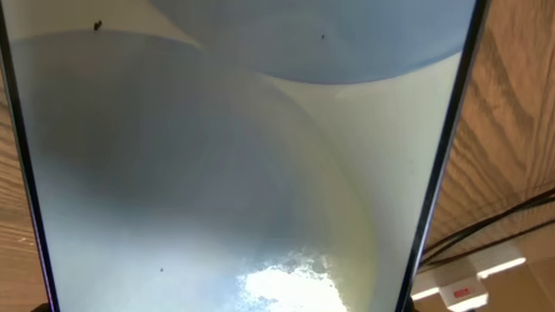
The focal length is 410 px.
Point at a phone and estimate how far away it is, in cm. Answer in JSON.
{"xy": [234, 182], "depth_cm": 7.3}
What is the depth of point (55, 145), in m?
0.070
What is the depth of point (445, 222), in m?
0.337
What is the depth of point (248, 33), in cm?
6.2
